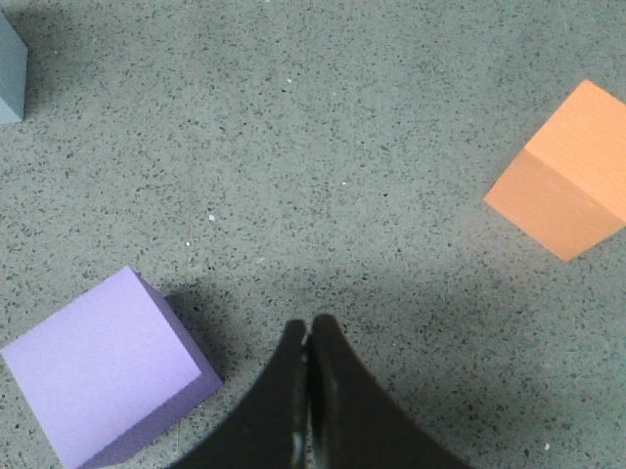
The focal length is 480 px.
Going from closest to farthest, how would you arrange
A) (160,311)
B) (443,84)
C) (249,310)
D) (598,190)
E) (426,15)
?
(160,311) < (598,190) < (249,310) < (443,84) < (426,15)

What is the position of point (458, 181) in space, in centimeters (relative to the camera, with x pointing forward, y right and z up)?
(30.4, 9.3, 2.6)

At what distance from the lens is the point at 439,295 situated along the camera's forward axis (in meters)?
0.276

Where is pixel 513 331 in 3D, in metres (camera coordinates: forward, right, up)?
(0.269, 0.113, -0.060)

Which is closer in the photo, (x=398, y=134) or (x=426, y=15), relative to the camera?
(x=398, y=134)

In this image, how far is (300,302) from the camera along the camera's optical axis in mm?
272

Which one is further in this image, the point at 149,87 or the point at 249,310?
the point at 149,87

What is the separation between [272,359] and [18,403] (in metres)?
0.222

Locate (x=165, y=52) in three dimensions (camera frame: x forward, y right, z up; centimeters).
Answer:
(33.7, -10.0, 11.9)

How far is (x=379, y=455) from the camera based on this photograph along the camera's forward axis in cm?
6.2

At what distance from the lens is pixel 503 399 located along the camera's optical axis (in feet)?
0.840

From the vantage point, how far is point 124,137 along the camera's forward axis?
31.0 cm

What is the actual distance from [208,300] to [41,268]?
0.097 metres

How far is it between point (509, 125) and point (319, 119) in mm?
125

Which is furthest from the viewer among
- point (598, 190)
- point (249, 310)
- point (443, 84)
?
point (443, 84)

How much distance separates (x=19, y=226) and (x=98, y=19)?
0.161 m

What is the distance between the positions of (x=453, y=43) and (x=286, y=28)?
0.393ft

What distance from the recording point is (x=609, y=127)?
244 millimetres

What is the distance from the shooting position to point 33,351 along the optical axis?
201 millimetres

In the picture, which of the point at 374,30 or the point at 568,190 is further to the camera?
the point at 374,30

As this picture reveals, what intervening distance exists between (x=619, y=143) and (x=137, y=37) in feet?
1.003

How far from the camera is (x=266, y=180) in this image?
0.987 feet

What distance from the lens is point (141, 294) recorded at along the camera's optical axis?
210 mm
